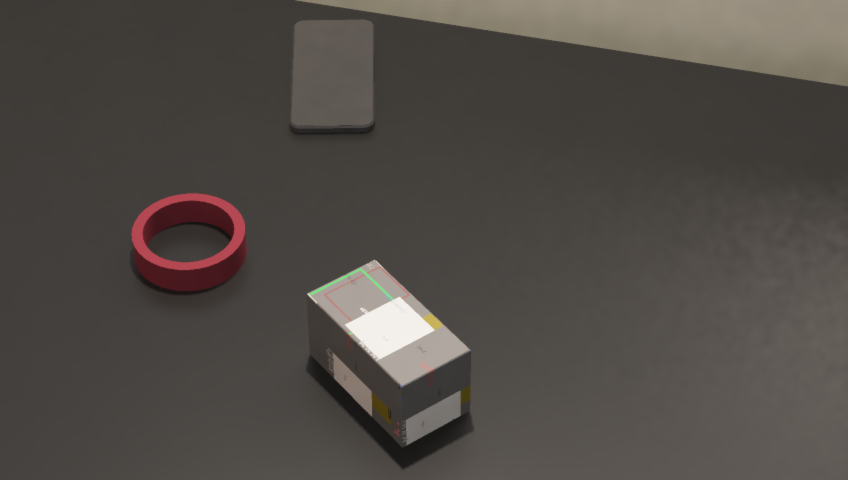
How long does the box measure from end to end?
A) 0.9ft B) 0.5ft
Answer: B) 0.5ft
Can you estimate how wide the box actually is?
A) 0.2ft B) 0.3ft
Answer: B) 0.3ft
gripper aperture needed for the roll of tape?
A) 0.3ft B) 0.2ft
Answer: A) 0.3ft
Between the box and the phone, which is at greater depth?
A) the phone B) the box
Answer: A) the phone
